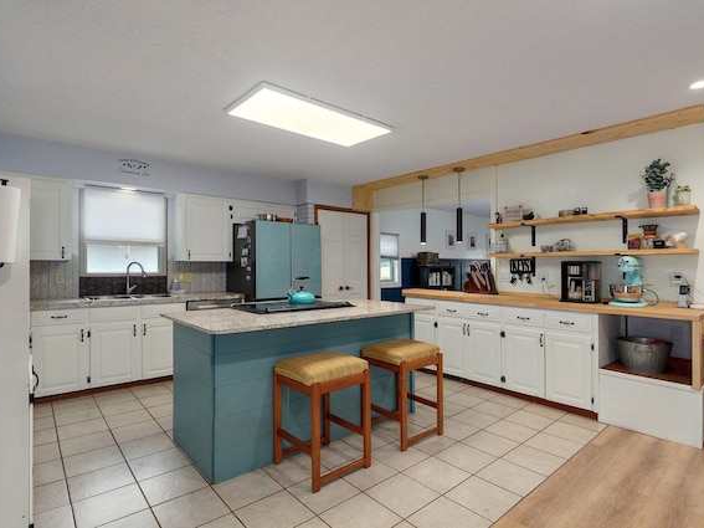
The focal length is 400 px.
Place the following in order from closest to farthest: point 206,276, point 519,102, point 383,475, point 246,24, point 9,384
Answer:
point 9,384
point 246,24
point 383,475
point 519,102
point 206,276

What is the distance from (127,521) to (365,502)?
48.9 inches

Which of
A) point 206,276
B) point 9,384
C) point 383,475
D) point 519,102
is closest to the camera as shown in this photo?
point 9,384

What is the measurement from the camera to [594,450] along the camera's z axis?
283 cm

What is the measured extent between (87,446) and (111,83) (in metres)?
2.56

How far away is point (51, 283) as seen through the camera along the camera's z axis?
433 centimetres

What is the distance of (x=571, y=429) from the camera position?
126 inches

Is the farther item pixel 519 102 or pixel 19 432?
pixel 519 102

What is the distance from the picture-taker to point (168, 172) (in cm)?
478

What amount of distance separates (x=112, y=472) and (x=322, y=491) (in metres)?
1.37

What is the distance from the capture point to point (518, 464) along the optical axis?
2.66 meters

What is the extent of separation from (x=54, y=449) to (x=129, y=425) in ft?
1.72

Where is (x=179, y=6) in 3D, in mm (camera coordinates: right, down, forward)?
(-817, -1219, 1937)

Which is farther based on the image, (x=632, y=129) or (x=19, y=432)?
(x=632, y=129)

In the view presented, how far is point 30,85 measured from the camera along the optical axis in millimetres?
2783

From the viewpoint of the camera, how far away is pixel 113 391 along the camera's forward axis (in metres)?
4.26

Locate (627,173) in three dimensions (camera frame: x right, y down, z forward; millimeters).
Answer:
(2566, -843, 3716)

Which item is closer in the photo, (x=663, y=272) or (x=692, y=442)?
(x=692, y=442)

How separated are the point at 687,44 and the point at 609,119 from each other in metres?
1.16

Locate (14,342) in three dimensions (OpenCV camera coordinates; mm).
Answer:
(-1386, 321, 1692)

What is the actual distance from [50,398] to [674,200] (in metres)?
5.94

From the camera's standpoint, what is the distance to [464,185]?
16.7 feet

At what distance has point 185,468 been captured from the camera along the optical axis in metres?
2.64
